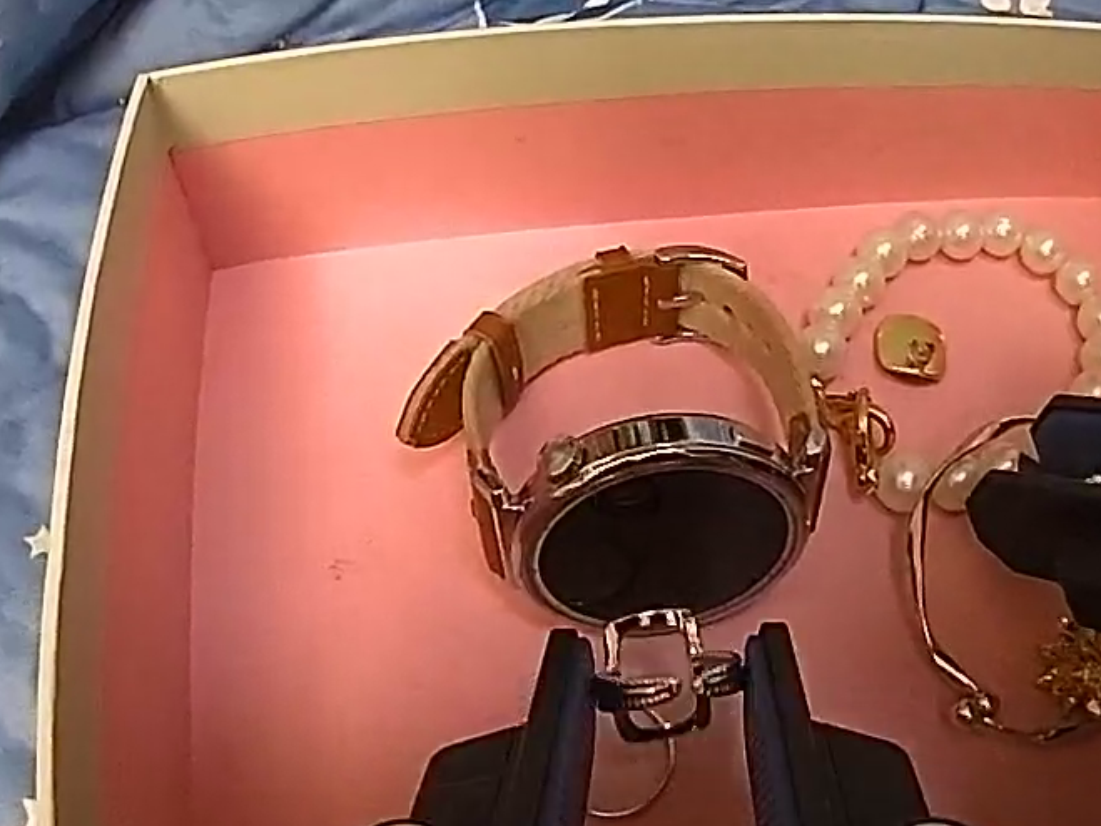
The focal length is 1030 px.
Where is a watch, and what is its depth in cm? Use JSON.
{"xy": [662, 507], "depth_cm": 13.2}
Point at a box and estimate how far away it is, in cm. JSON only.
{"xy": [273, 606], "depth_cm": 14.9}
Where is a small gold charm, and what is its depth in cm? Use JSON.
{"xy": [913, 348], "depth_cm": 18.4}
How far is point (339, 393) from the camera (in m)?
0.170
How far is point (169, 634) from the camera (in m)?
0.134
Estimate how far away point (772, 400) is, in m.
0.172
